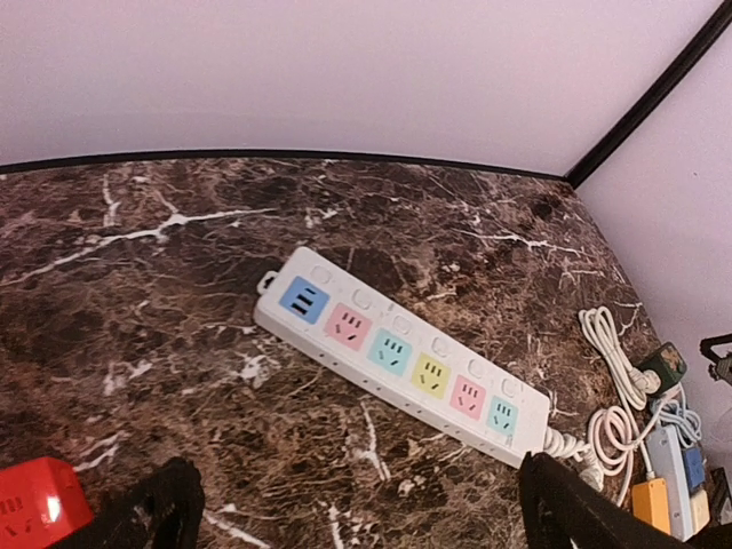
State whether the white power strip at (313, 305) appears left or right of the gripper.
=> left
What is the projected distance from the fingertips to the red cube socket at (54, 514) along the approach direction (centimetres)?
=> 1.6
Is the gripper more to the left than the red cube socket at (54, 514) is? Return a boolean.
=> false
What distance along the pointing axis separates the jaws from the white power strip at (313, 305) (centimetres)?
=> 22.0
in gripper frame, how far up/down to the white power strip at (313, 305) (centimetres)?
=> down: 6.5
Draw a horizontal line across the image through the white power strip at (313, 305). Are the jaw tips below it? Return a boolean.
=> true
